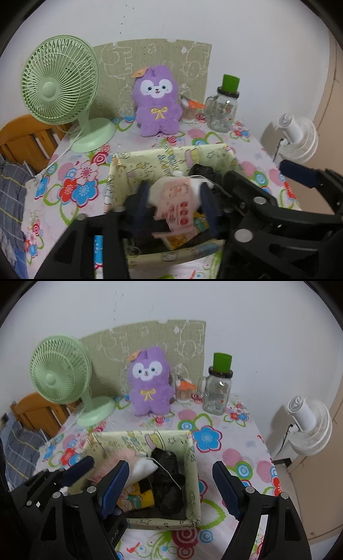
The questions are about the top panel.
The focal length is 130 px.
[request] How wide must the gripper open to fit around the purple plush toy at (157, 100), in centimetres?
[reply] Approximately 12.9 centimeters
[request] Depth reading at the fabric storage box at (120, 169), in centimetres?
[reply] Approximately 19.2 centimeters
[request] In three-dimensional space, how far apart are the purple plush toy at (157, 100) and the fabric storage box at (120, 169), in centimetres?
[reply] Approximately 22.8 centimeters
